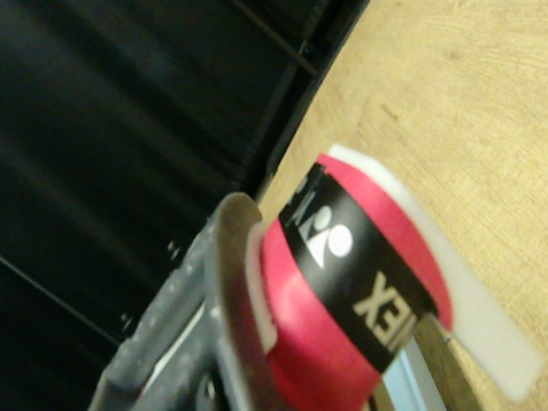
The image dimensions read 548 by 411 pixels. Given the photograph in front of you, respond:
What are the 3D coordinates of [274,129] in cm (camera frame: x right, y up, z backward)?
(0.2, 10.1, -63.3)

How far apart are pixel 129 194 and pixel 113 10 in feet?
0.806

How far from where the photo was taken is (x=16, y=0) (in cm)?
55.8

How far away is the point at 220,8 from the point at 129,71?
0.143m

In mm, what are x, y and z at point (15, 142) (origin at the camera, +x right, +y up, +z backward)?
(-351, 84, -622)

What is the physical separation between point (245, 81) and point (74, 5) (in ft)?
0.781

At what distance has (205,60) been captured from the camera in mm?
595

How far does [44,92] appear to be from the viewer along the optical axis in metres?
0.605

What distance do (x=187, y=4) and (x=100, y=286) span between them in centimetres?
40.4

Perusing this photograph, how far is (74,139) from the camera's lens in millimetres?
628

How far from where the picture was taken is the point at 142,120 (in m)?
0.622

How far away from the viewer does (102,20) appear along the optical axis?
1.879 feet

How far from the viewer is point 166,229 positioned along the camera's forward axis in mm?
668

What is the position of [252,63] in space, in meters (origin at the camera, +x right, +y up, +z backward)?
(-0.027, 0.183, -0.598)

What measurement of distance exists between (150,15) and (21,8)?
6.55 inches

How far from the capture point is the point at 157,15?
570 mm

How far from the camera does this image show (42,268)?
2.164 feet

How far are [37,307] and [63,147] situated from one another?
0.226 meters
